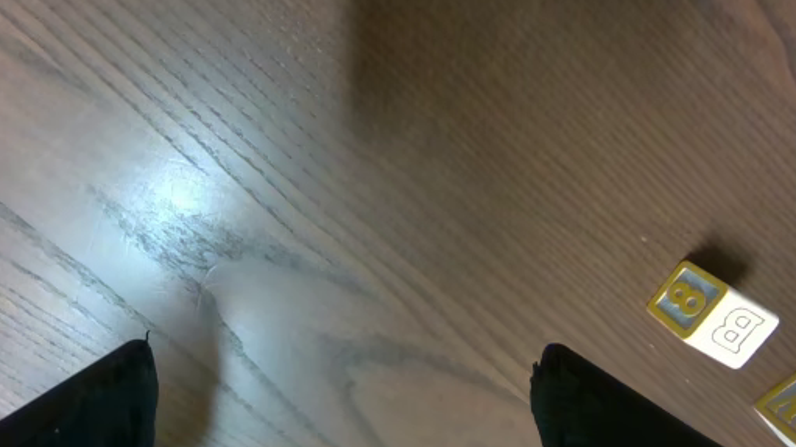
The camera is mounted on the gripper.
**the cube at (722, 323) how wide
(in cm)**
2.8 centimetres

